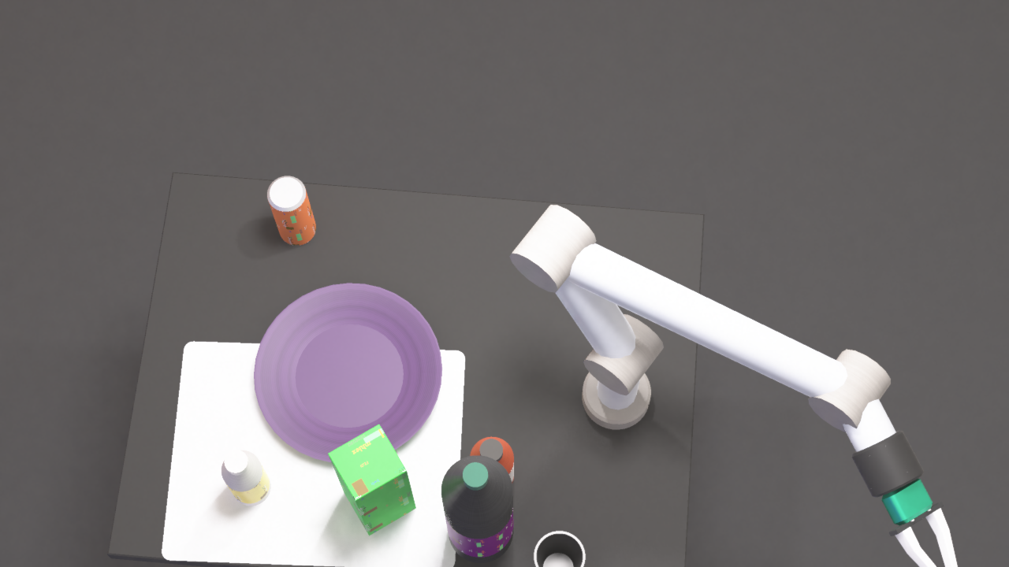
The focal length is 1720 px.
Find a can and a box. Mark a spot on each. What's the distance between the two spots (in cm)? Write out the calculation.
Can: pixel (292, 210), depth ≈ 233.6 cm
Box: pixel (374, 479), depth ≈ 212.4 cm
Difference across the image ≈ 36.5 cm
Depth difference = 233.6 - 212.4 = 21.2 cm
Distance = √(difference across the image² + depth difference²) = √(36.5² + 21.2²) = 42.2 cm
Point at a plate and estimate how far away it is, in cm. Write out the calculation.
Location: (347, 368)
Opposite edges: (254, 388), (440, 352)
Span in the image = √((440 - 254)² + (388 - 352)²) = 189 px
True span ≈ 26.0 cm
Depth = focal length · true span / span in the image = 1720 · 26.0 / 189 = 236.6 cm
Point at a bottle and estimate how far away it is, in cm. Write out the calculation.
Location: (478, 508)
Opposite edges: (444, 509), (512, 509)
Span in the image = 512 - 444 = 68 px
True span ≈ 8.3 cm
Depth = focal length · true span / span in the image = 1720 · 8.3 / 68 = 209.9 cm
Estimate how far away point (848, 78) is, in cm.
345.1
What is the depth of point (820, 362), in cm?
209.9
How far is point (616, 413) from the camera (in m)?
2.331
